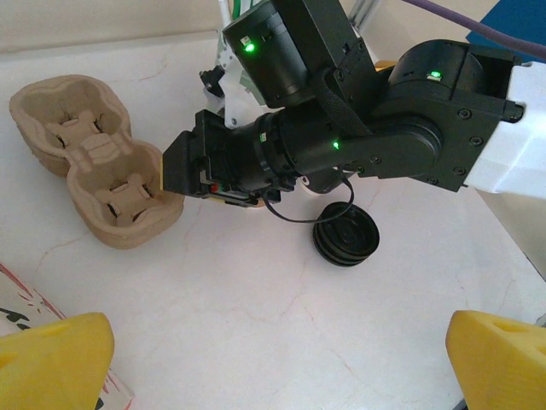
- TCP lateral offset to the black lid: right: 9.8 cm
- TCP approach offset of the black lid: 33.7 cm
